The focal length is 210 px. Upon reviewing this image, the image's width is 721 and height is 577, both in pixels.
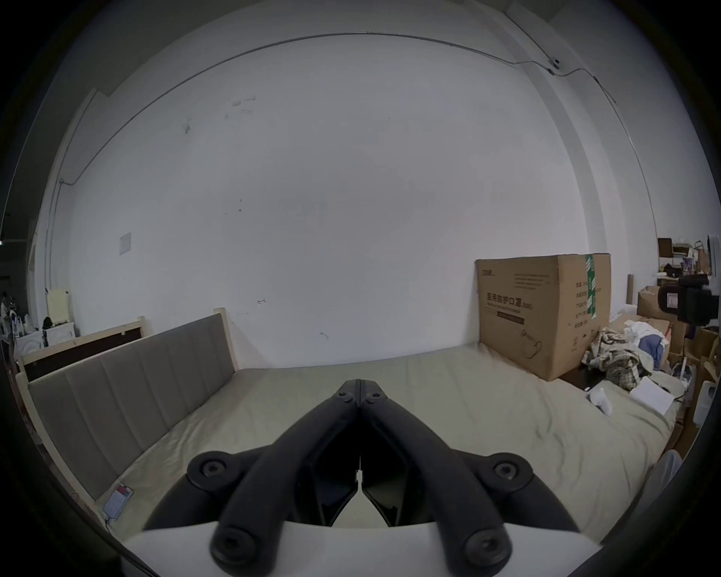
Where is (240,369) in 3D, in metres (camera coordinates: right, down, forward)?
(-0.751, 0.502, 1.135)

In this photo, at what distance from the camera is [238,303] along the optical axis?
1.119 m

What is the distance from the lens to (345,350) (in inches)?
45.56

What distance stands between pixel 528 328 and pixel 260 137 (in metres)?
1.818

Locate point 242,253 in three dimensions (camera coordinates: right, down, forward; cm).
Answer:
(-68.6, -20.9, 109.8)

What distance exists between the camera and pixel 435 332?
116.6 centimetres

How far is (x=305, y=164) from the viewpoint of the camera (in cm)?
106.9

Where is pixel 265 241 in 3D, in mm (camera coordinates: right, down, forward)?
(-534, -268, 1098)

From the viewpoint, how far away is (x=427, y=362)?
1.021m

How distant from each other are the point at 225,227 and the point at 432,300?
4.259 ft

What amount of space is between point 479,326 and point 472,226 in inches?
23.96

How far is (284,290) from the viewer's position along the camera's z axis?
1.123 metres

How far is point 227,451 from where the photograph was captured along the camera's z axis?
443mm

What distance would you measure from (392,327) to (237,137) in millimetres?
1588

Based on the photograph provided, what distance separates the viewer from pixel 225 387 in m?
0.874

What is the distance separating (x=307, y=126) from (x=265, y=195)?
519mm

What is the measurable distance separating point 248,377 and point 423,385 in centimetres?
91.2

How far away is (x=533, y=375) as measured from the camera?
2.142 ft
